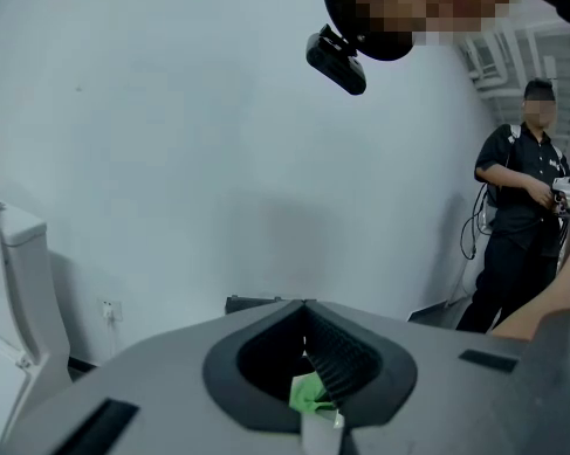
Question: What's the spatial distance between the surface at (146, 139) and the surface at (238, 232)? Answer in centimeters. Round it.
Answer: The distance is about 34 centimeters.

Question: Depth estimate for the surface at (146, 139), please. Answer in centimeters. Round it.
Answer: 35 centimeters, roughly.

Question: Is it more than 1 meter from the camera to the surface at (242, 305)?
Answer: no

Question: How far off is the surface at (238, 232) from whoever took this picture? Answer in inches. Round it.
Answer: It's roughly 19 inches from the lens.

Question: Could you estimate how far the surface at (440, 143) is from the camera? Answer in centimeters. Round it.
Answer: Estimated at 73 centimeters.

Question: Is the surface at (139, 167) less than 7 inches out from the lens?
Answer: no

